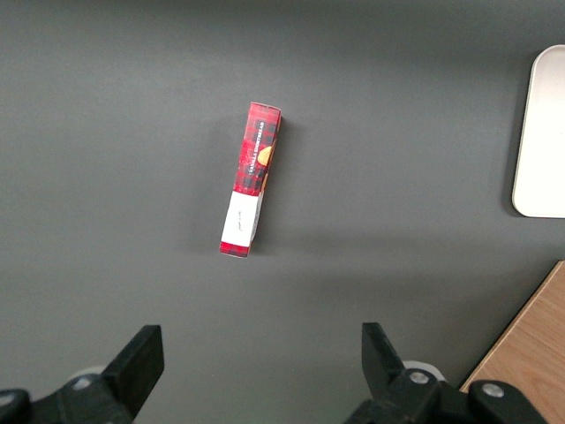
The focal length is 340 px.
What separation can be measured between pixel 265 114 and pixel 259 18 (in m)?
0.17

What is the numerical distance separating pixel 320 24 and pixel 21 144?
0.49 m

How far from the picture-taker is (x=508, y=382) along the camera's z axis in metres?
0.56

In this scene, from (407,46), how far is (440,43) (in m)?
0.05

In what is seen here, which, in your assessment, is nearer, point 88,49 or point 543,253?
point 88,49

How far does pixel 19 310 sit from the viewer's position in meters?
0.58

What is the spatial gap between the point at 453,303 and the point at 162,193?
1.725 feet

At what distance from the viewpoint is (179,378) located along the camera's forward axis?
0.62m

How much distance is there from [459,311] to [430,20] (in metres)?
0.47

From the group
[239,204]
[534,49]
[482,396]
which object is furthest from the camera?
[534,49]

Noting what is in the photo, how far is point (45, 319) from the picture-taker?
0.59 m

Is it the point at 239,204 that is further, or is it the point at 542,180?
the point at 542,180

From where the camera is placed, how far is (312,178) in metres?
0.55

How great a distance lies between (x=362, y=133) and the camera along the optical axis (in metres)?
0.54

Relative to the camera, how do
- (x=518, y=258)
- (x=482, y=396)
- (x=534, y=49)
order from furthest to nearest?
(x=518, y=258), (x=534, y=49), (x=482, y=396)

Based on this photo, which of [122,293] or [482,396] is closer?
[482,396]

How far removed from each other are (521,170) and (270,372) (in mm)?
545

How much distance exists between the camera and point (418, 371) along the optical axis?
0.10 m

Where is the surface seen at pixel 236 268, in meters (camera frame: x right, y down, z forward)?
(-0.082, 0.087, 0.572)

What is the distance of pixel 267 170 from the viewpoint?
49.1cm

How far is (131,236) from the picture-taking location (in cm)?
56.0

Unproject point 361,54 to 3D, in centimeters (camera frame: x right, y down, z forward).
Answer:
(11.5, -24.4, 51.2)

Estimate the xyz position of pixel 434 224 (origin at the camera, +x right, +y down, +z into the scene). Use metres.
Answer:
(0.248, 0.013, 0.565)
